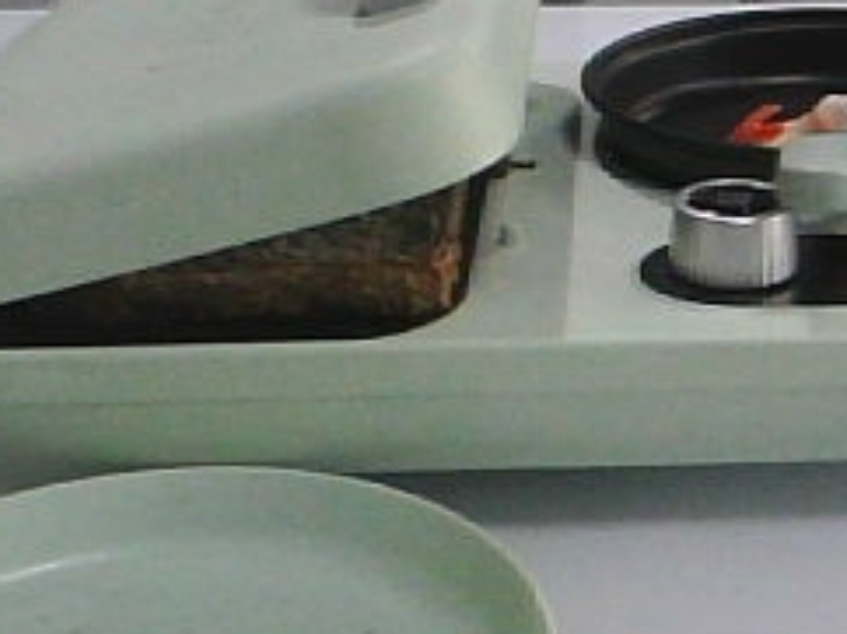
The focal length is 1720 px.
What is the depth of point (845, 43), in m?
0.638
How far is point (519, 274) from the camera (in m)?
0.468
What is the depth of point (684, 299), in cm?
44.5
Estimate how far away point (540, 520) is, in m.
0.467
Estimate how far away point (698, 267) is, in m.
0.448
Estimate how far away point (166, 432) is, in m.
0.425
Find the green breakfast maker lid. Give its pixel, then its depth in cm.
(243, 96), 40.6 cm
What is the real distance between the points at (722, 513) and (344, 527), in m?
0.103
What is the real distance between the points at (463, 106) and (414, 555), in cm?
10.9
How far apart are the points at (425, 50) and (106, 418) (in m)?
0.120
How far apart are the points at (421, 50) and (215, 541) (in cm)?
13.4
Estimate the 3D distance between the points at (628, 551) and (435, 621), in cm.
6.4
